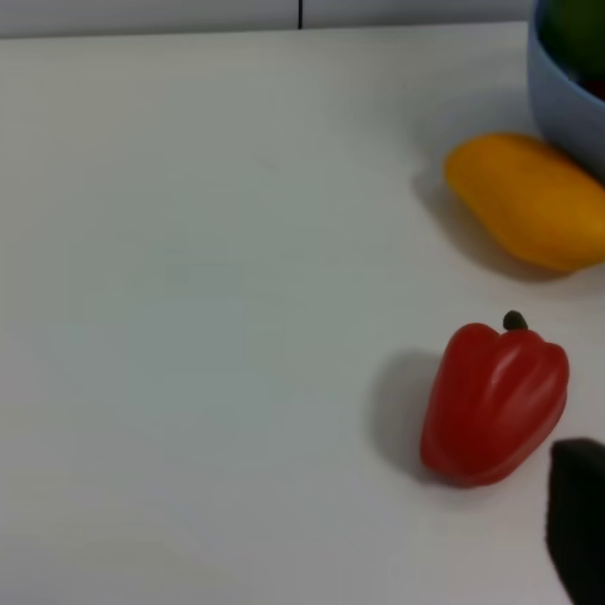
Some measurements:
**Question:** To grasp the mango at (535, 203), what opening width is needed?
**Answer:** Best guess: 2 in.

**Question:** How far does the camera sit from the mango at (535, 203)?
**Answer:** Around 16 in.

